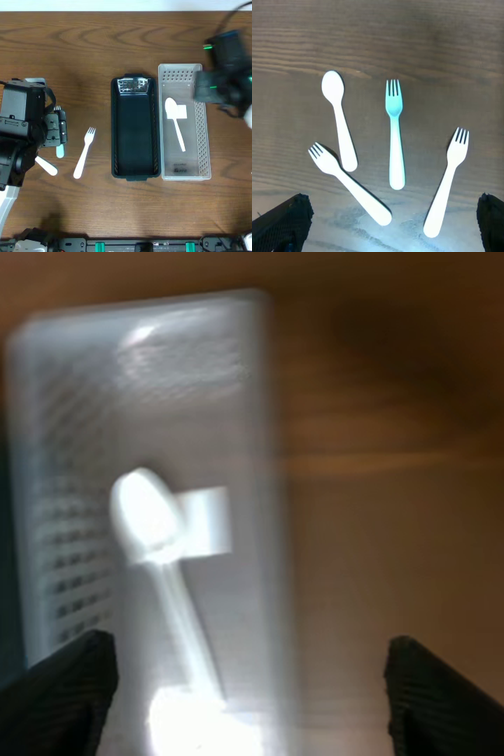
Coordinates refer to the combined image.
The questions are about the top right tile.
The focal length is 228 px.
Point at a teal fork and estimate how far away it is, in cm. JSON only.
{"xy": [395, 133], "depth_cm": 33.9}
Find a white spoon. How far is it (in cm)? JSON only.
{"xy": [338, 126], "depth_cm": 34.8}
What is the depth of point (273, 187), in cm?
34.2
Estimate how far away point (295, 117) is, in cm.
35.5
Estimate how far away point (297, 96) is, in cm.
36.0
